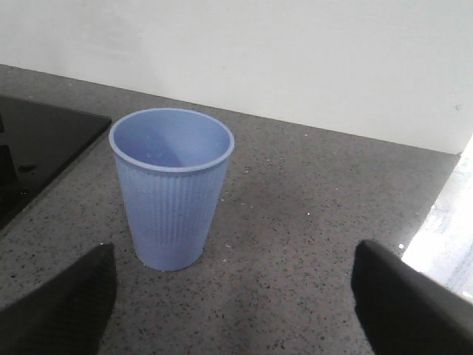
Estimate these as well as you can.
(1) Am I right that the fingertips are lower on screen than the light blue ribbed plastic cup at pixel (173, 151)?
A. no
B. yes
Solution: B
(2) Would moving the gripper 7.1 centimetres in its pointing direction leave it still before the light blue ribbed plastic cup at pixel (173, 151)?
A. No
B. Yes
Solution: B
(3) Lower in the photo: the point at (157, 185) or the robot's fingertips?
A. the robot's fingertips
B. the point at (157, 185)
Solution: A
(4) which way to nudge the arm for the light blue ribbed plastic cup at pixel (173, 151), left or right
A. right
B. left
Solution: B
